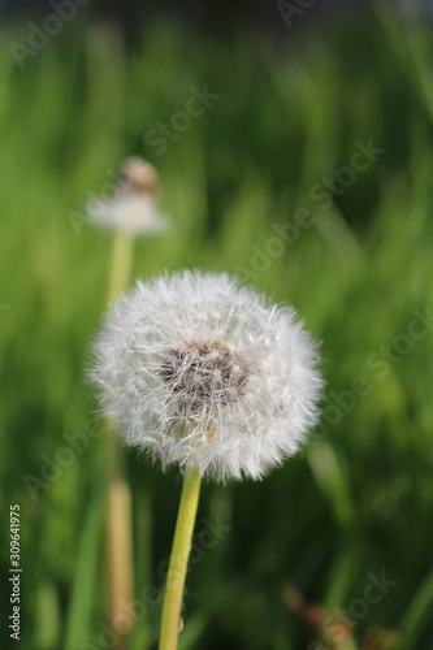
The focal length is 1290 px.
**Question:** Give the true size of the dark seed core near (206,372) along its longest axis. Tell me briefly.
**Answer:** Around 0.017 metres long.

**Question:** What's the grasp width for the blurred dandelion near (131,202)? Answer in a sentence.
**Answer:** It's about 0.020 metres across.

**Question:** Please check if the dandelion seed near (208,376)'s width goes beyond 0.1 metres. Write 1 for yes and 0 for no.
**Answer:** 0

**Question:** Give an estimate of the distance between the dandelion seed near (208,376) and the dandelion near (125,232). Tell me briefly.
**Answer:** Close to 0.116 metres.

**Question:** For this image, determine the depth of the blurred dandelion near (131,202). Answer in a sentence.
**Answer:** It's 0.354 metres away.

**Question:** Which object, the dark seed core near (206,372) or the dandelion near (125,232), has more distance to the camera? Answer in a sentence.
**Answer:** The farther one is the dandelion.

